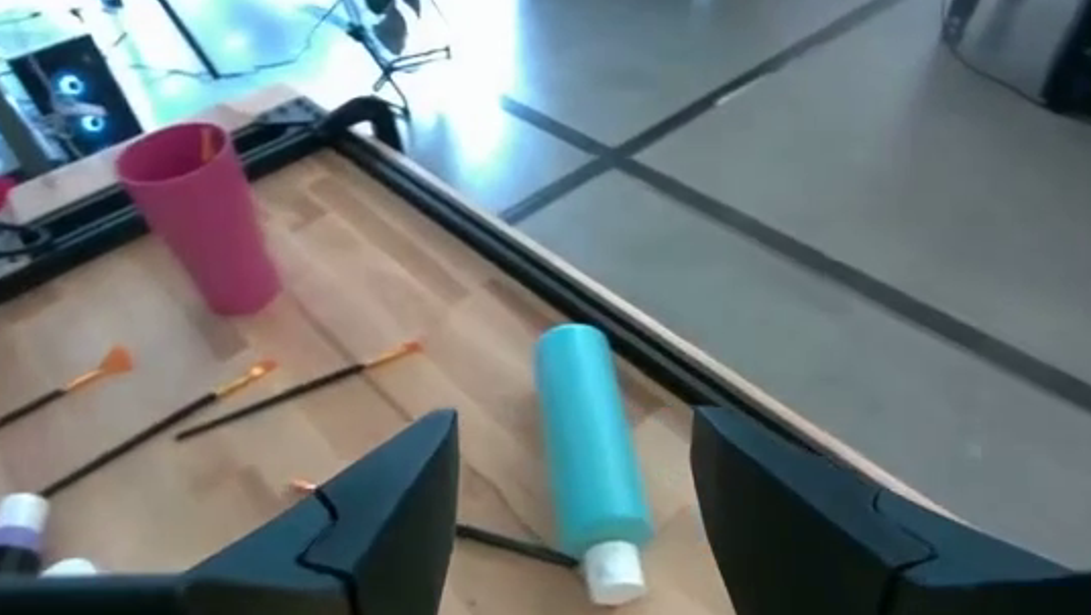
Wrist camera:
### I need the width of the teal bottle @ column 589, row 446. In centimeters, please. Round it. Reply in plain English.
Edge to edge, the teal bottle @ column 589, row 446 spans 5 cm.

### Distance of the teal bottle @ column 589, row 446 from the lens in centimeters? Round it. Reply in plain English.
The distance between the camera and the teal bottle @ column 589, row 446 comes out to 35 cm.

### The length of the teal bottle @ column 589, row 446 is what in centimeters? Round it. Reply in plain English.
The estimate for the length of the teal bottle @ column 589, row 446 is 16 cm.

